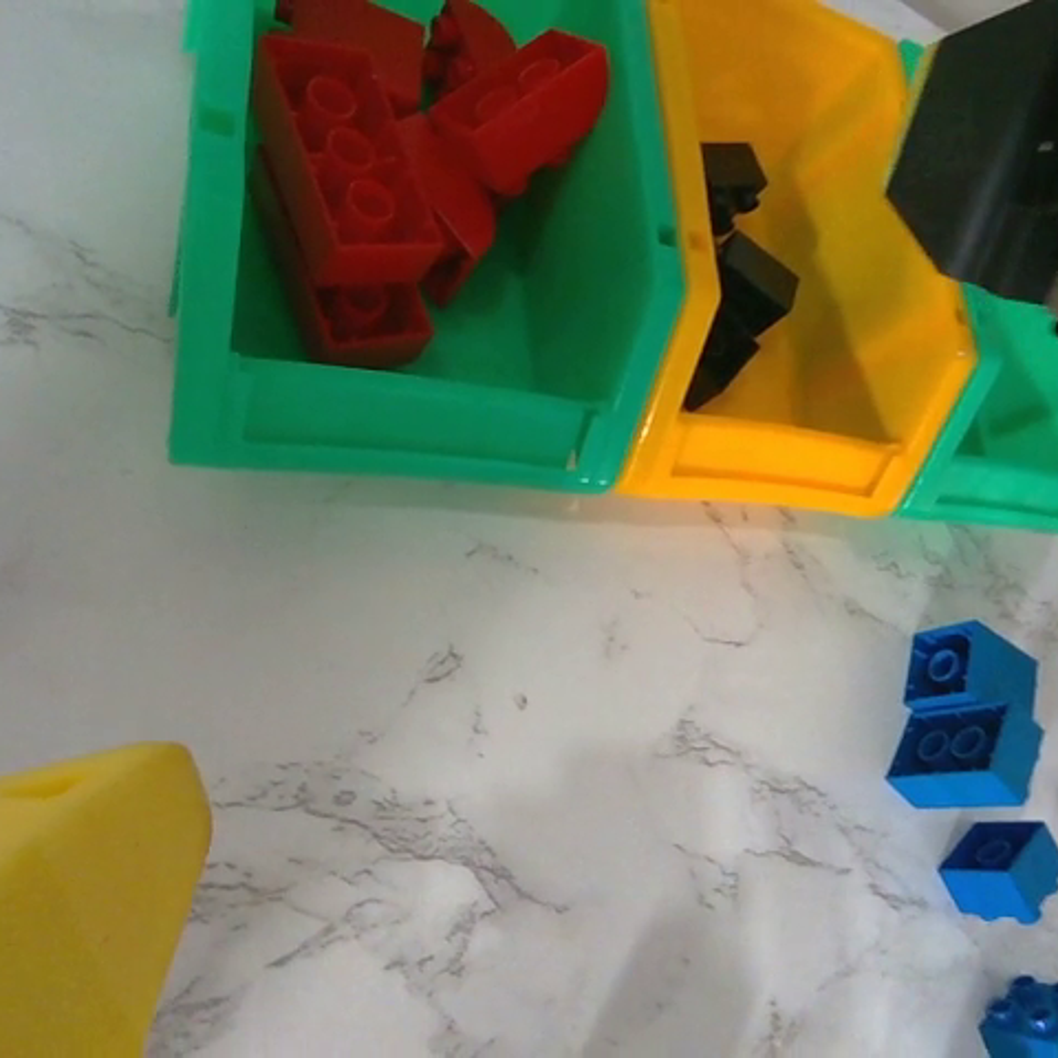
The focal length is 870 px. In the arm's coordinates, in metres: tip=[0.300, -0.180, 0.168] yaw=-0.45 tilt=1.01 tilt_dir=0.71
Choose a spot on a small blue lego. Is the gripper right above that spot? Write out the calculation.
Small blue lego: pixel (964, 666)
Going straight down, the gripper lands at: (310, 824)
Offset right in the picture: about 0.231 m
Offset up in the picture: about 0.065 m
Picture right, in the arm's axes = (cos(yaw), sin(yaw)) = (cos(-0.45), sin(-0.45)) = (0.900, -0.435)
Picture up, in the arm's axes = (-sin(yaw), cos(yaw)) = (0.435, 0.900)
Move = offset right * picture right + offset up * picture up = 0.231 * (0.900, -0.435) + 0.065 * (0.435, 0.900) = (0.236, -0.042) m
Goal = tip + move = (0.300, -0.180) + (0.236, -0.042) = (0.536, -0.222) m
Distance to move = sqrt(0.236^2 + (-0.042)^2) = 0.240 m
Lined up (within 0.02 m)? 0.240 >= 0.02, so no
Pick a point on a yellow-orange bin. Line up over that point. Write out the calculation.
Yellow-orange bin: pixel (768, 82)
Going straight down, the gripper lands at: (310, 824)
Offset right in the picture: about 0.121 m
Offset up in the picture: about 0.276 m
Picture right, in the arm's axes = (cos(yaw), sin(yaw)) = (cos(-0.45), sin(-0.45)) = (0.900, -0.435)
Picture up, in the arm's axes = (-sin(yaw), cos(yaw)) = (0.435, 0.900)
Move = offset right * picture right + offset up * picture up = 0.121 * (0.900, -0.435) + 0.276 * (0.435, 0.900) = (0.229, 0.196) m
Goal = tip + move = (0.300, -0.180) + (0.229, 0.196) = (0.529, 0.016) m
Distance to move = sqrt(0.229^2 + 0.196^2) = 0.301 m
Lined up already (within 0.02 m)? 0.301 >= 0.02, so no
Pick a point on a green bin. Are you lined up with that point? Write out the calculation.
Green bin: pixel (591, 325)
Going straight down, the gripper lands at: (310, 824)
Offset right in the picture: about 0.051 m
Offset up in the picture: about 0.142 m
Picture right, in the arm's axes = (cos(yaw), sin(yaw)) = (cos(-0.45), sin(-0.45)) = (0.900, -0.435)
Picture up, in the arm's axes = (-sin(yaw), cos(yaw)) = (0.435, 0.900)
Move = offset right * picture right + offset up * picture up = 0.051 * (0.900, -0.435) + 0.142 * (0.435, 0.900) = (0.108, 0.106) m
Goal = tip + move = (0.300, -0.180) + (0.108, 0.106) = (0.408, -0.074) m
Distance to move = sqrt(0.108^2 + 0.106^2) = 0.151 m
Lined up (within 0.02 m)? 0.151 >= 0.02, so no
